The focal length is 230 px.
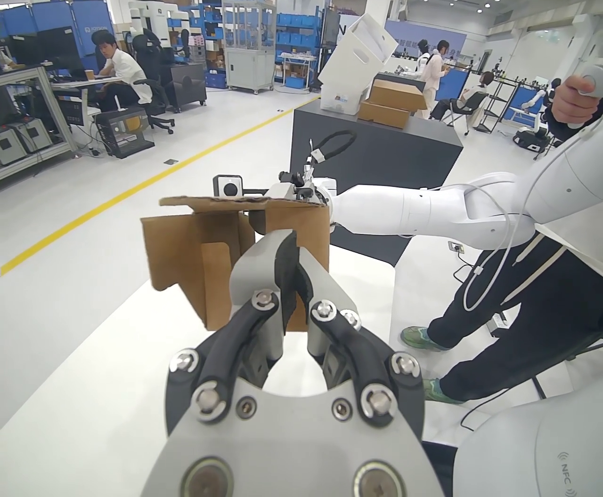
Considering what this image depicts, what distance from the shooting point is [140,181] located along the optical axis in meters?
2.10

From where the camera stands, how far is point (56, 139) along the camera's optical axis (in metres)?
2.22

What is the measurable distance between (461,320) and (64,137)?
367.5 cm

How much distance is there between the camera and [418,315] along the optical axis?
1.36 metres

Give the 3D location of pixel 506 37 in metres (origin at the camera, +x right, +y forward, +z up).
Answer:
(5.165, 4.662, 5.198)

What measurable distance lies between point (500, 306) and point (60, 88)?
12.437ft

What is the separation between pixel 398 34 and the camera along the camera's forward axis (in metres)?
5.36

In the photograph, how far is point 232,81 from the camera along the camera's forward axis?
5.24 meters

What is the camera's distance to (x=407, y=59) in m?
5.03

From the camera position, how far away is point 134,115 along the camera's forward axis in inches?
95.11

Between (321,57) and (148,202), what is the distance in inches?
262.50

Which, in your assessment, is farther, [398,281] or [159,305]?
[398,281]

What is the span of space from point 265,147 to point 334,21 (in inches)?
221.41

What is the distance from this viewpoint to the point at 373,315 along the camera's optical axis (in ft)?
1.79

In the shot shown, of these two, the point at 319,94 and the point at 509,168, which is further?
the point at 319,94

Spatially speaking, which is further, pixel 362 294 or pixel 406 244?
pixel 406 244

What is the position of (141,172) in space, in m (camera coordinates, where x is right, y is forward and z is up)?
(-1.554, 2.227, 0.804)
